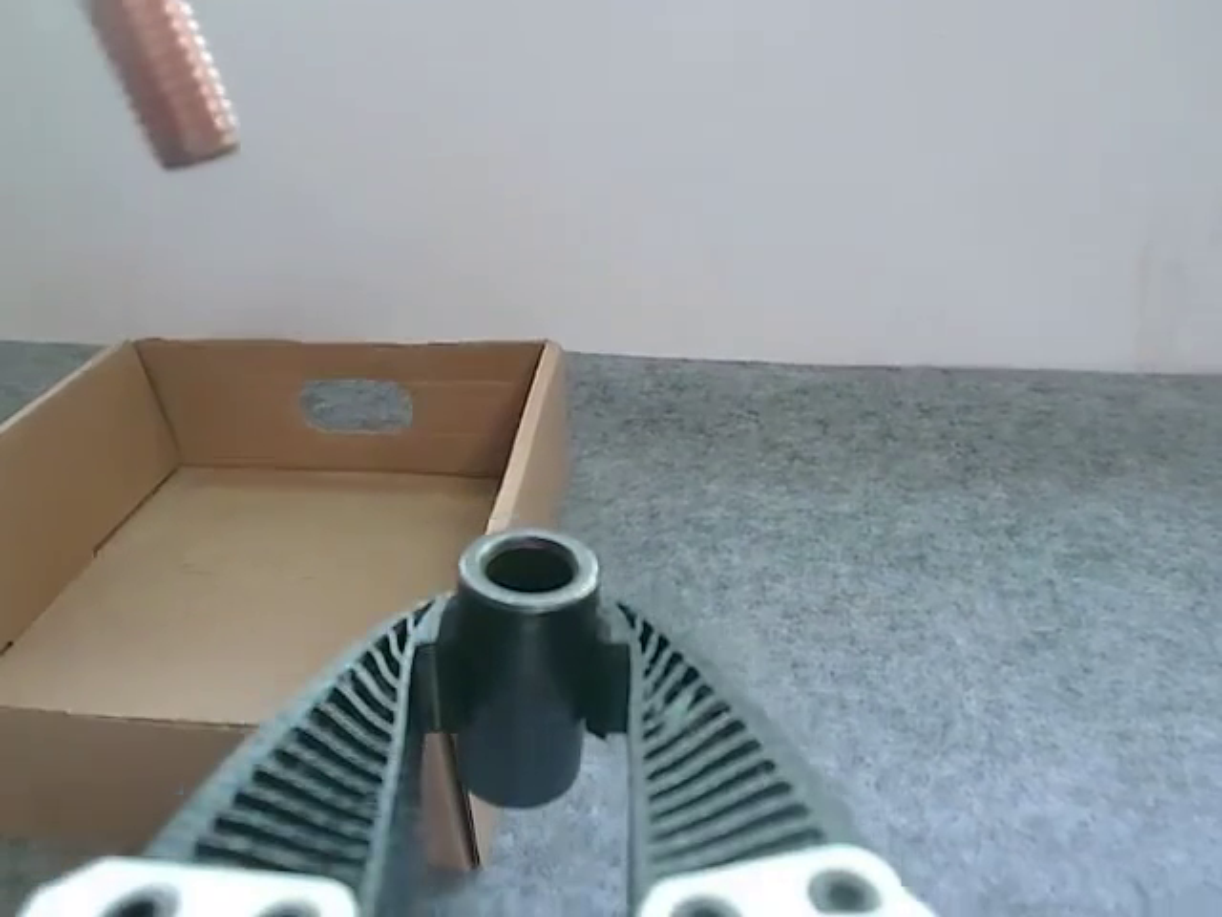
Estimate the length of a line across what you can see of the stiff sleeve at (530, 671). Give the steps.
Physical span ≈ 4.0 cm
Edges: (530, 530), (530, 807)
Span in the image = 807 - 530 = 277 px
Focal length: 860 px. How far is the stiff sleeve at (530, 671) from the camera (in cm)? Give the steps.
Depth = focal length * physical span / span in the image = 860 * 4.0 / 277 = 12.4 cm
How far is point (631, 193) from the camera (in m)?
0.408
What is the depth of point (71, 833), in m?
0.221
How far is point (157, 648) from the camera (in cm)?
30.5
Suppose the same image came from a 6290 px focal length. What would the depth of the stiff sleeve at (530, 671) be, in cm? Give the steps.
Depth = focal length * physical span / span in the image = 6290 * 4.0 / 277 = 90.8 cm
